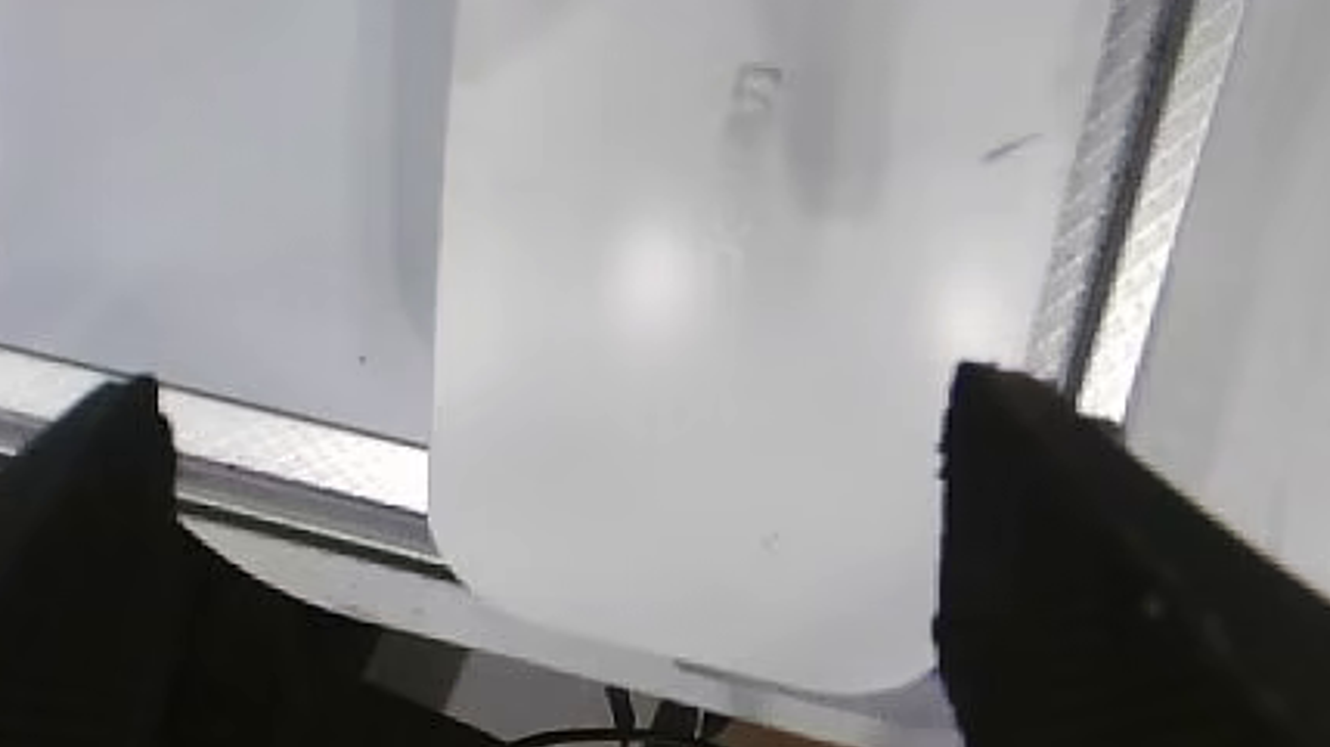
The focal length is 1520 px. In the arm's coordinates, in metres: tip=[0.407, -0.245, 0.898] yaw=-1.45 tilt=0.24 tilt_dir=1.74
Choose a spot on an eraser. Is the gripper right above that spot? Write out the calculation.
Eraser: at (804, 85)
Spot straight below the gripper: (627, 249)
Offset right in the image ≈ 0.016 m
Offset up in the image ≈ 0.019 m
Image right, in the arm's axes = (cos(yaw), sin(yaw)) = (cos(-1.45), sin(-1.45)) = (0.121, -0.993)
Image up, in the arm's axes = (-sin(yaw), cos(yaw)) = (0.993, 0.121)
Move = offset right × image right + offset up × image up = 0.016 × (0.121, -0.993) + 0.019 × (0.993, 0.121) = (0.021, -0.014) m
Goal = tip + move = (0.407, -0.245) + (0.021, -0.014) = (0.428, -0.259) m
Length of the move = √(0.021² + (-0.014)²) = 0.025 m
Lined up (within 0.02 m)? 0.025 ≥ 0.02, so no
